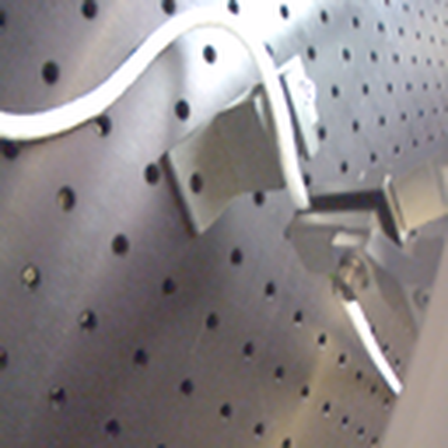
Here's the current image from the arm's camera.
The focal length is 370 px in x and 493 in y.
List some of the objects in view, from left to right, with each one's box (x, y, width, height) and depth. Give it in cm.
white cable: [0, 10, 308, 200], 12.1 cm
metal bracket: [168, 60, 150, 174], 15.8 cm

